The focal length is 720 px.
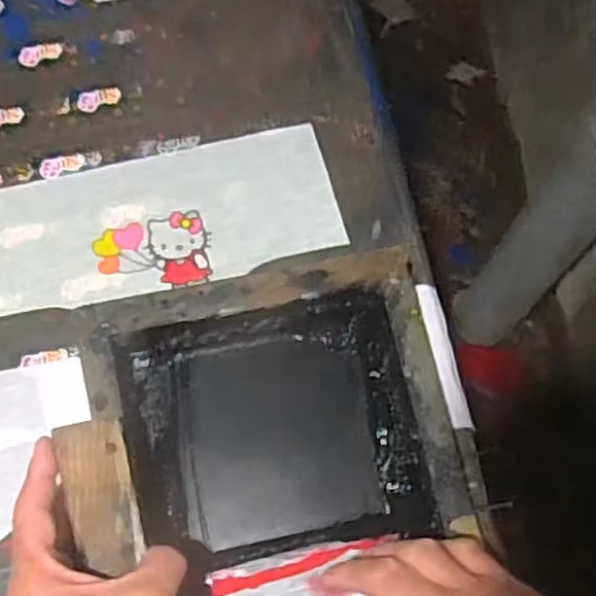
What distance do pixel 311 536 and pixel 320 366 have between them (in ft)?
0.40

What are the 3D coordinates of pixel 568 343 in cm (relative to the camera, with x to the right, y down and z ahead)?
(50.8, 9.4, 139.3)

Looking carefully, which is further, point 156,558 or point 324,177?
point 324,177

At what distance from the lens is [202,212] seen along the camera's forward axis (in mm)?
562

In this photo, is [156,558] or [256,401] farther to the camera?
[256,401]

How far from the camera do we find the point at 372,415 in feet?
1.67

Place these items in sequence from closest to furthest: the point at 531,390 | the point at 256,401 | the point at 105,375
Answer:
the point at 105,375 < the point at 256,401 < the point at 531,390

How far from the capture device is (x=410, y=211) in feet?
1.96

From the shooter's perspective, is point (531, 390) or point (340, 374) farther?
point (531, 390)

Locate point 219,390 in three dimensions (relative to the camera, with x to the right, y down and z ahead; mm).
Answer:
(-56, 68, 511)

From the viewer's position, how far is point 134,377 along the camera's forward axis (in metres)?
0.50

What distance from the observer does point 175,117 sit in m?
0.60

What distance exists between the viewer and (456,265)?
1.63 metres

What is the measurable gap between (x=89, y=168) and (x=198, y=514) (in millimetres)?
279

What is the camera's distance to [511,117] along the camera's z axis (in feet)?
5.51

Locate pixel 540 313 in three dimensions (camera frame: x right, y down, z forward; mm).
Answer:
(473, 40, 1457)

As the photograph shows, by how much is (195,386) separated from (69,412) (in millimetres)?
90

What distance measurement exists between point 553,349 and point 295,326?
1040mm

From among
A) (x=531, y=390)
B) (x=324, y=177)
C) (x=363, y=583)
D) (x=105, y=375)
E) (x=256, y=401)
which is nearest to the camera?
(x=363, y=583)

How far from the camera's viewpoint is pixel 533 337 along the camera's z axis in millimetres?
1474

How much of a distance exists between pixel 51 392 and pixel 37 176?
0.17 metres

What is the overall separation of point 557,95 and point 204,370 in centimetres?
116.6

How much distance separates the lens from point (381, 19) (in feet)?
6.30
